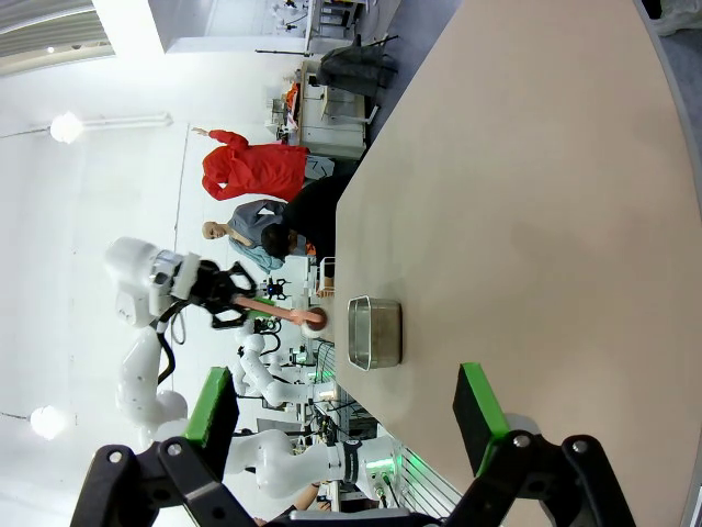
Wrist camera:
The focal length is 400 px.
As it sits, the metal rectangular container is 5.7 cm tall.
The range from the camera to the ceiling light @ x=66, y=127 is 378.5 cm.
